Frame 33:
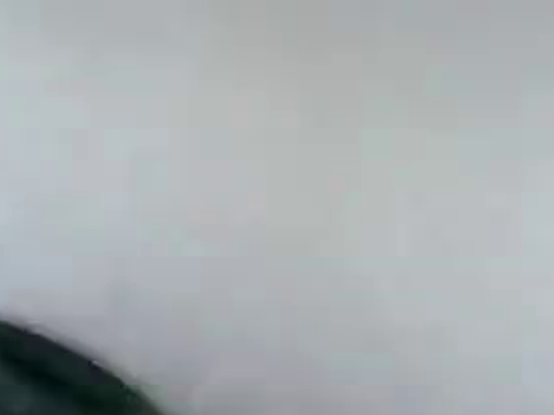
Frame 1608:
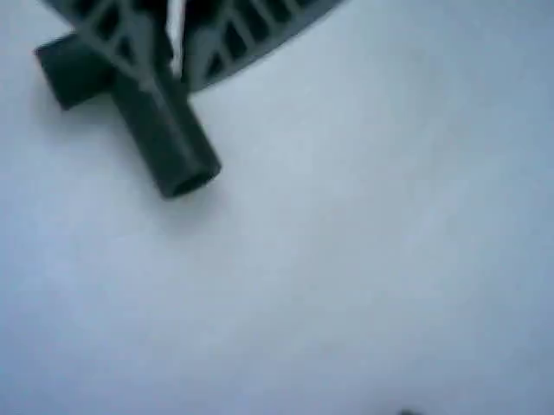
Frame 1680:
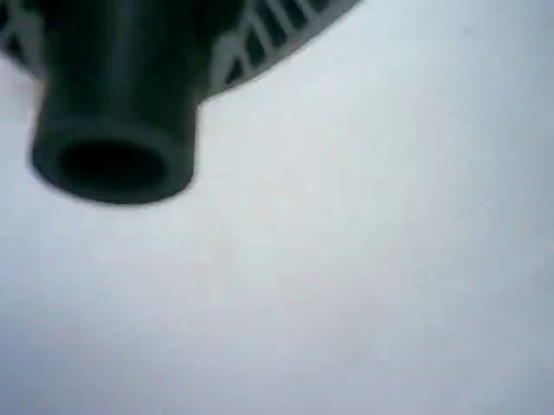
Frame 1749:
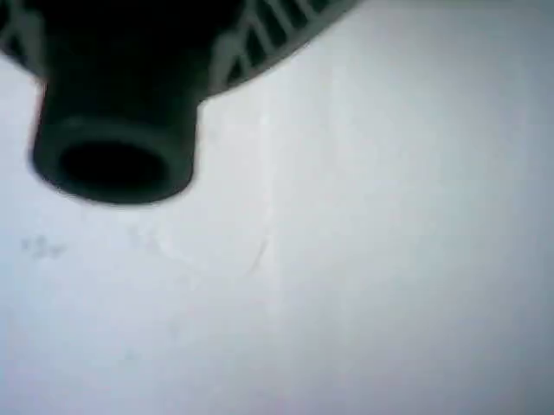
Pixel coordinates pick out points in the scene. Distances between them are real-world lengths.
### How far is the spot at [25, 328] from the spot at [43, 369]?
30 mm.

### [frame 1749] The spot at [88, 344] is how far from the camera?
248 mm.

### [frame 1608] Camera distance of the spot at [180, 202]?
246 mm.

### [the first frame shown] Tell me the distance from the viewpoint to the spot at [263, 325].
159 mm.

